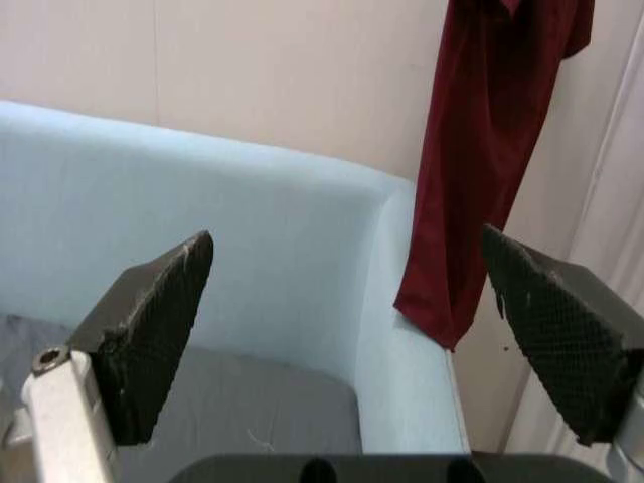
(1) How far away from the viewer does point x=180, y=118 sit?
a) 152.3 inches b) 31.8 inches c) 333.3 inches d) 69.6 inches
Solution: b)
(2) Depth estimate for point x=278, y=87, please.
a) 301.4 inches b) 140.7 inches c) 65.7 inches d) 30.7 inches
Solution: d)
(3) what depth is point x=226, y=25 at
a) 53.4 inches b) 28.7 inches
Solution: b)
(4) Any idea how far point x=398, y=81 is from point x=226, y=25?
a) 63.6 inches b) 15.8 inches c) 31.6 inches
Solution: b)
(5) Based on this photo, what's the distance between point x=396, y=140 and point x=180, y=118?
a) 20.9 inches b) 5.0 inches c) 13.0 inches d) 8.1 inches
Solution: a)
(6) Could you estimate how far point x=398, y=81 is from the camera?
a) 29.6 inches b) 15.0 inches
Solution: a)
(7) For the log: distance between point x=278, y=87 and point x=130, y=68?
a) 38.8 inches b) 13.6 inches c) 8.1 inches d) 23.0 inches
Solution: b)
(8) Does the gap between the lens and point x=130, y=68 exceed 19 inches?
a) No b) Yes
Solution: b)
